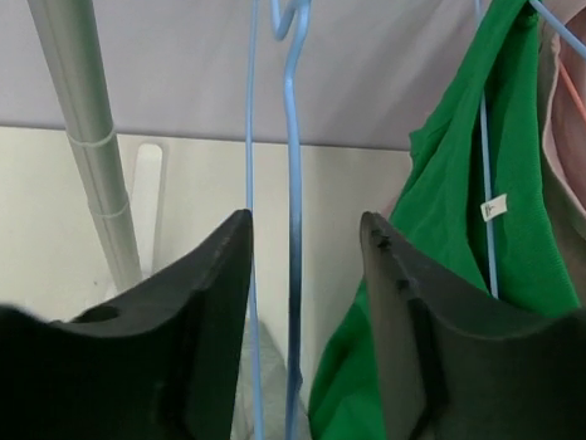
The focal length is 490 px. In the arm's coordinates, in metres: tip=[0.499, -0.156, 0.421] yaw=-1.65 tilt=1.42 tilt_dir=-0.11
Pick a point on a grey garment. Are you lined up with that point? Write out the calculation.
Grey garment: at (272, 365)
Going straight down, the gripper lands at: (230, 390)
Offset right in the picture ≈ 0.040 m
Offset up in the picture ≈ 0.025 m
Picture right, in the arm's axes = (cos(yaw), sin(yaw)) = (cos(-1.65), sin(-1.65)) = (-0.079, -0.997)
Picture up, in the arm's axes = (-sin(yaw), cos(yaw)) = (0.997, -0.079)
Move = offset right * picture right + offset up * picture up = 0.040 * (-0.079, -0.997) + 0.025 * (0.997, -0.079) = (0.022, -0.042) m
Goal = tip + move = (0.499, -0.156) + (0.022, -0.042) = (0.521, -0.198) m
Length of the move = sqrt(0.022^2 + (-0.042)^2) = 0.047 m
Lined up (within 0.02 m)? 0.047 >= 0.02, so no
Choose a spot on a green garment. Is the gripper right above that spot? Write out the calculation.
Green garment: at (436, 213)
Going straight down, the gripper lands at: (230, 390)
Offset right in the picture ≈ 0.127 m
Offset up in the picture ≈ 0.097 m
Picture right, in the arm's axes = (cos(yaw), sin(yaw)) = (cos(-1.65), sin(-1.65)) = (-0.079, -0.997)
Picture up, in the arm's axes = (-sin(yaw), cos(yaw)) = (0.997, -0.079)
Move = offset right * picture right + offset up * picture up = 0.127 * (-0.079, -0.997) + 0.097 * (0.997, -0.079) = (0.087, -0.134) m
Goal = tip + move = (0.499, -0.156) + (0.087, -0.134) = (0.586, -0.290) m
Length of the move = sqrt(0.087^2 + (-0.134)^2) = 0.160 m
Lined up (within 0.02 m)? 0.160 >= 0.02, so no
